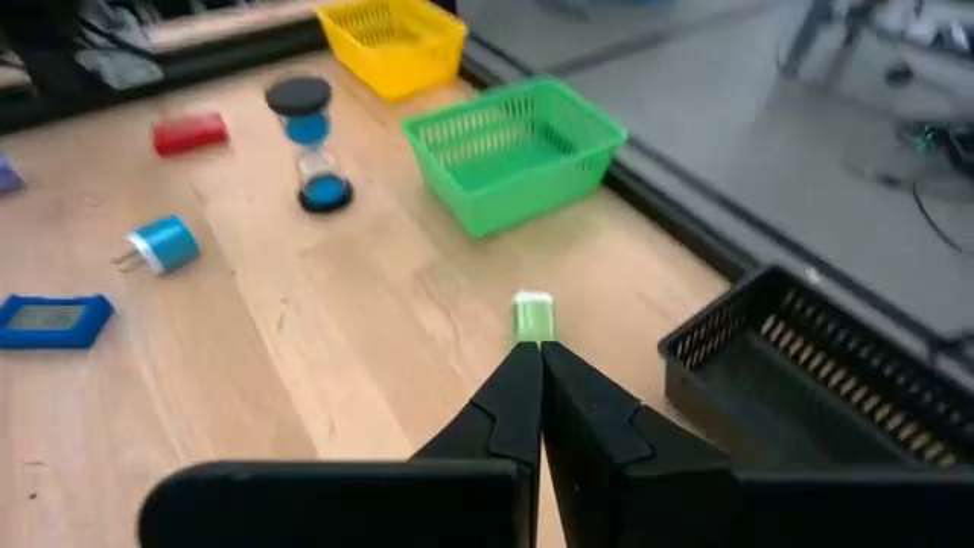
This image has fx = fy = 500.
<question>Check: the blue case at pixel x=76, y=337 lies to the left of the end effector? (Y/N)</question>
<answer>Y</answer>
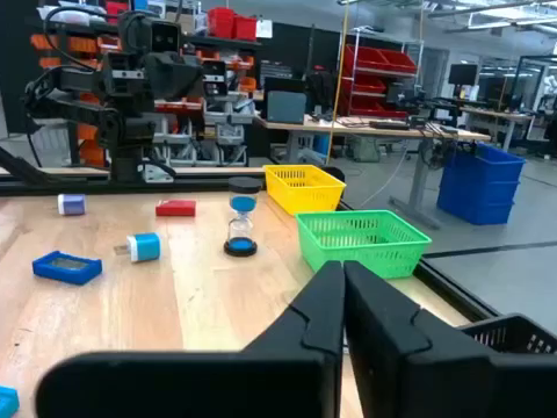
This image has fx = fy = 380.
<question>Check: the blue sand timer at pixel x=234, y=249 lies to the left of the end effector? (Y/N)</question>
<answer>Y</answer>
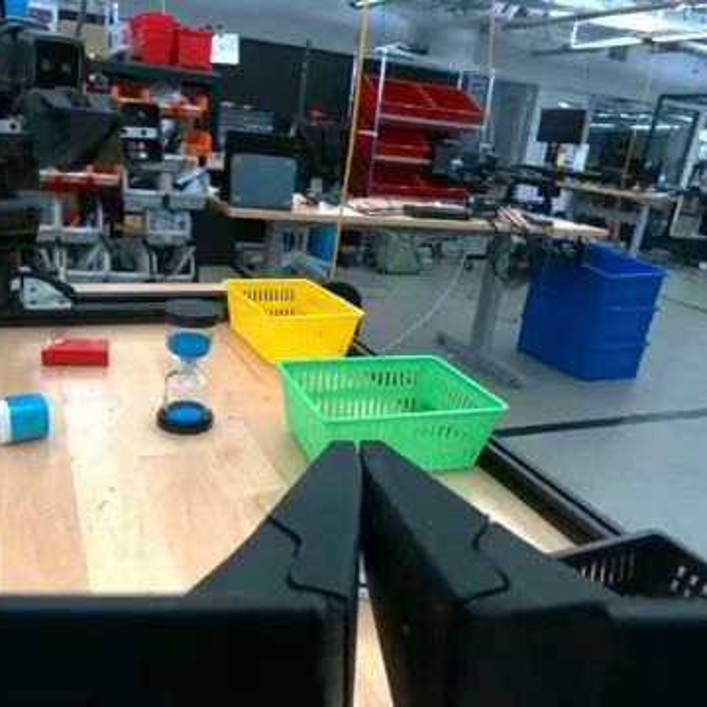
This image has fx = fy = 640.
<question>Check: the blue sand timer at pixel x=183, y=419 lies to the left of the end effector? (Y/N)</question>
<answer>Y</answer>
